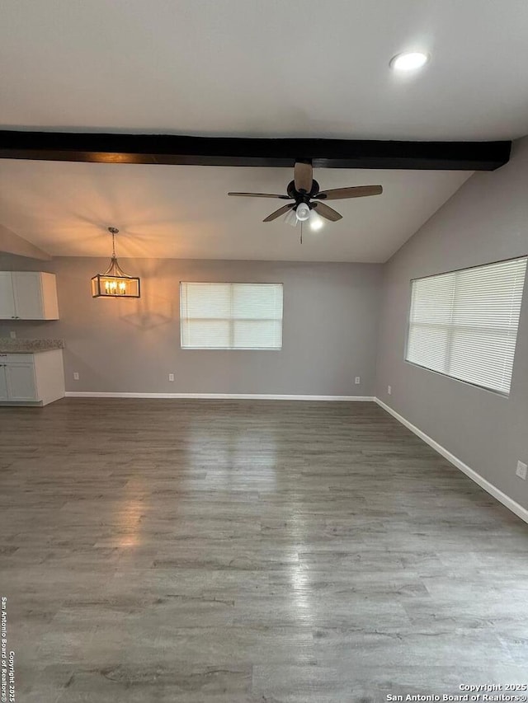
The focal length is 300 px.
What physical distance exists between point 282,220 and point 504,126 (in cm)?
231

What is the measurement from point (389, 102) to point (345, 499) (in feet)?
9.92

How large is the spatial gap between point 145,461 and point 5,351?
3333mm

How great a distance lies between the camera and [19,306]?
4.94 metres

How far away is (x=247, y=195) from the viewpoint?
2.43 m

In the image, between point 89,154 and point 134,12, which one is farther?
point 89,154

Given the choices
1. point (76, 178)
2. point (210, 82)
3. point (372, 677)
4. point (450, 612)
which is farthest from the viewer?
point (76, 178)

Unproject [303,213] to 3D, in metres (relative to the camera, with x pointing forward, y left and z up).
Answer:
(2.52, -0.32, 1.14)

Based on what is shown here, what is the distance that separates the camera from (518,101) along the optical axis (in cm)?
206

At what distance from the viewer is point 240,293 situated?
534 cm

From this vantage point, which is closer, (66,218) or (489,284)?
(489,284)

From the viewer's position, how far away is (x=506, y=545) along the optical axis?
2.10 metres

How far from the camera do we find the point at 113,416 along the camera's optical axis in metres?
4.52

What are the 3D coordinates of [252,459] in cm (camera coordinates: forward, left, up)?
(324, 13, -115)

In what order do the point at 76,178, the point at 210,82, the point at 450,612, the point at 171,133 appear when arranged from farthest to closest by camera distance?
the point at 76,178 → the point at 171,133 → the point at 210,82 → the point at 450,612

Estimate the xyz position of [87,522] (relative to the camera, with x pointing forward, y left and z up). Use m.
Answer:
(2.23, 1.30, -1.26)

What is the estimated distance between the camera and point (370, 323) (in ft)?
17.5

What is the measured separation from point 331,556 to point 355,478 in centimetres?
105

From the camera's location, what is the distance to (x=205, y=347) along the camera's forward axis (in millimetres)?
5441

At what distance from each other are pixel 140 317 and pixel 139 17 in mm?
4230

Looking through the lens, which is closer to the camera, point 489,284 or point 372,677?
point 372,677

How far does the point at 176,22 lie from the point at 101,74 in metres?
0.67

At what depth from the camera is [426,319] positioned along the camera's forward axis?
394 cm
